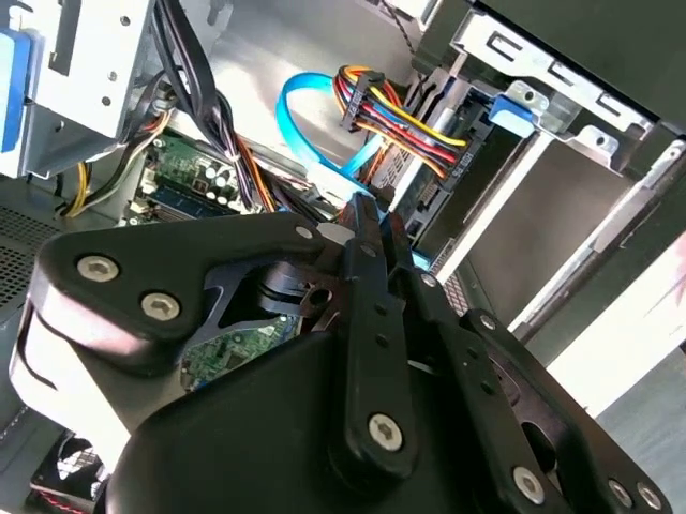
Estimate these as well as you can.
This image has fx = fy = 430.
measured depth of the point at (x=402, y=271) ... 0.13 metres
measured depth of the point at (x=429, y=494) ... 0.07 metres
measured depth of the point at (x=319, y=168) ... 0.17 metres
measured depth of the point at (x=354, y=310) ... 0.09 metres
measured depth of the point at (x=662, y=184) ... 0.16 metres
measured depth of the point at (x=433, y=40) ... 0.14 metres
